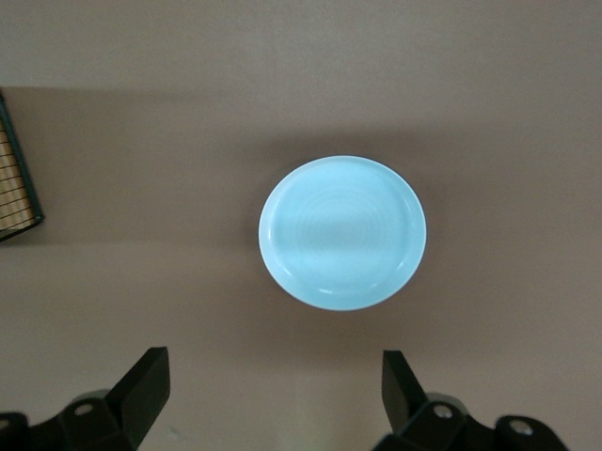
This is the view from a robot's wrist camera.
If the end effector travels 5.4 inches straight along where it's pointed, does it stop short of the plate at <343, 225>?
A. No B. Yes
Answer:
B
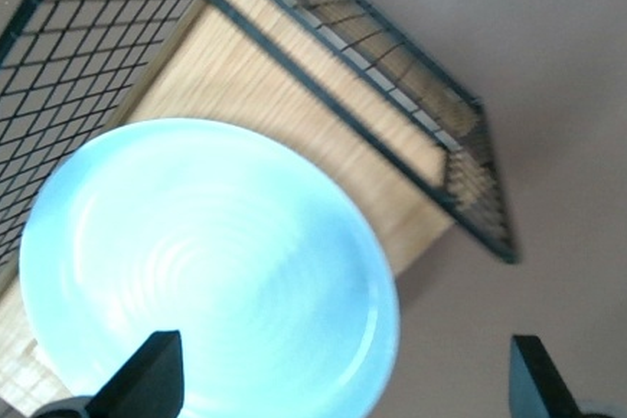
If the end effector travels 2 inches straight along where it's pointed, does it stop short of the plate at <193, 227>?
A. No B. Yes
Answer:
B
